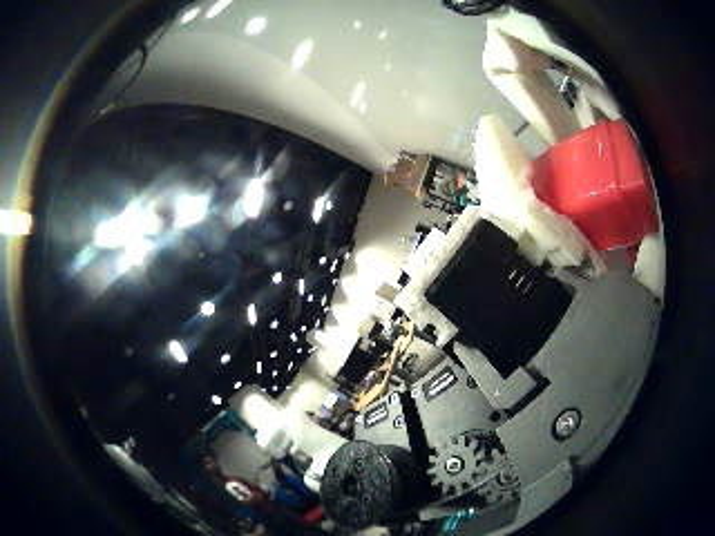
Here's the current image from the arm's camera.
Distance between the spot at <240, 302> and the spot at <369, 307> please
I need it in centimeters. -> 463.1 centimeters
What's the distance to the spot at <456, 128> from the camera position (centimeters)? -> 87.6 centimeters
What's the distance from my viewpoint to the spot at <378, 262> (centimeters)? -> 640.1 centimeters
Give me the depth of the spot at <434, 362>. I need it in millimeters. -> 2484 millimeters
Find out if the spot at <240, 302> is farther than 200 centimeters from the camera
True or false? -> True
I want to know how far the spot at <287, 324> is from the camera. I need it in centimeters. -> 545.3 centimeters
